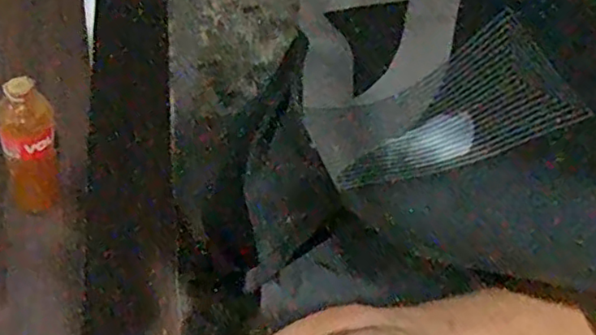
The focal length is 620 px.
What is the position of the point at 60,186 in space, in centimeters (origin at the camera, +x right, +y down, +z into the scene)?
(-34.1, 2.7, 87.0)

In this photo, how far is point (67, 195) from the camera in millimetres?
853

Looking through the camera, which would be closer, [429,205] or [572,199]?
[572,199]

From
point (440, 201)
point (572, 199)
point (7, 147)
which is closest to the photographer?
point (572, 199)

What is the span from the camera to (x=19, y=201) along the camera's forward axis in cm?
84.3

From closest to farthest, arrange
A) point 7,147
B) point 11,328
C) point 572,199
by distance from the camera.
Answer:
point 572,199 → point 7,147 → point 11,328

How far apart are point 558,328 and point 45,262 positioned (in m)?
0.701

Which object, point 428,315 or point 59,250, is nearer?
point 428,315

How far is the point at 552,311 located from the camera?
0.311 metres

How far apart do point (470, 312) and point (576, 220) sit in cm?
6.5

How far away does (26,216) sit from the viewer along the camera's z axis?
2.724ft

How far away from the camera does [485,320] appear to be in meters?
0.296

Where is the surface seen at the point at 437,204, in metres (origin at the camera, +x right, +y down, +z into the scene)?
(0.073, 0.019, 0.333)

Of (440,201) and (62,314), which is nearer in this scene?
(440,201)

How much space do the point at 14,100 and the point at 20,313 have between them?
29.7cm

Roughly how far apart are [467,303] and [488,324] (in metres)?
0.017

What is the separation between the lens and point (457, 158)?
1.059 feet

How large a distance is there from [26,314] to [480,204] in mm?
706

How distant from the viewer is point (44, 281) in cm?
83.2

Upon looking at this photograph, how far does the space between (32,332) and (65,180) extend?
209 mm

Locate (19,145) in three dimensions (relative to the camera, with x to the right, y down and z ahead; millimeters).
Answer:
(-345, -27, 744)

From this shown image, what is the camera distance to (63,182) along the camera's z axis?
86.6cm

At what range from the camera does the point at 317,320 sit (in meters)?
0.277
